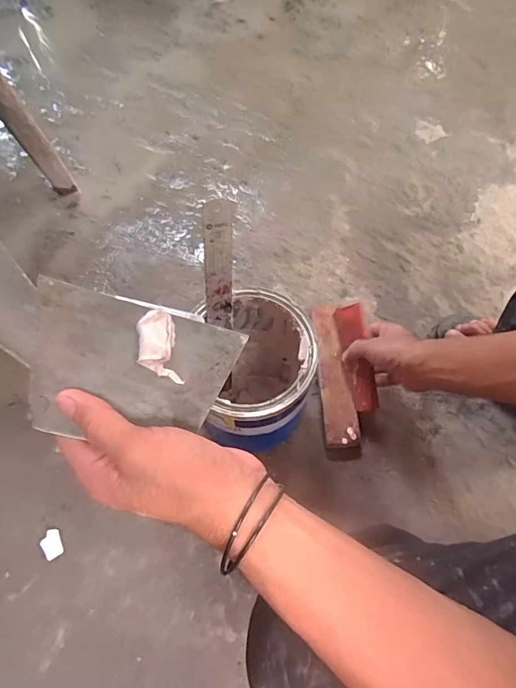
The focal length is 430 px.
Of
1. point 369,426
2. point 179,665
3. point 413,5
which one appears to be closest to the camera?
point 179,665

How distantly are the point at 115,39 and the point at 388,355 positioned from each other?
93.4 centimetres

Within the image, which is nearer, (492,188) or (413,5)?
(492,188)

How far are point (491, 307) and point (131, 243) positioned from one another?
64.0 centimetres

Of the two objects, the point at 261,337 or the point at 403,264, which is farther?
the point at 403,264

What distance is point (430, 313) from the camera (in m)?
0.741

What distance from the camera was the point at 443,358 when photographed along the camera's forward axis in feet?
1.587

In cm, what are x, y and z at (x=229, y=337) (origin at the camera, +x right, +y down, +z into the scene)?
(-2.1, -0.5, 31.6)

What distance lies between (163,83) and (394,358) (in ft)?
2.577

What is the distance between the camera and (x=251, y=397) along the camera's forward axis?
65.0 centimetres

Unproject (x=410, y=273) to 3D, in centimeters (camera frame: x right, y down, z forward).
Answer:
(27.2, -12.5, 77.5)

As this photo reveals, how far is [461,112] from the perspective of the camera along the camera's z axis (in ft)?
3.027

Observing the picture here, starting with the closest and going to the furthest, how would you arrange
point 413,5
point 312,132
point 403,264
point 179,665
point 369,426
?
point 179,665, point 369,426, point 403,264, point 312,132, point 413,5

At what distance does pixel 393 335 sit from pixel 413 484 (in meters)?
0.230

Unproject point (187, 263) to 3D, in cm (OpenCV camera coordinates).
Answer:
(-12.5, -14.4, 77.7)

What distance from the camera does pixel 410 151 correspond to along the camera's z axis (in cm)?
88.7

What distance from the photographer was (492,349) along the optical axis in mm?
432

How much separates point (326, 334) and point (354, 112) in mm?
522

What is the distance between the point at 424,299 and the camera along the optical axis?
75.4 centimetres

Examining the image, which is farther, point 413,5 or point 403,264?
point 413,5

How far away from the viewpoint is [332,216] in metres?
0.829

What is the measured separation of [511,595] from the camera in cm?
28.7

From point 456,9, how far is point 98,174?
91.9 centimetres
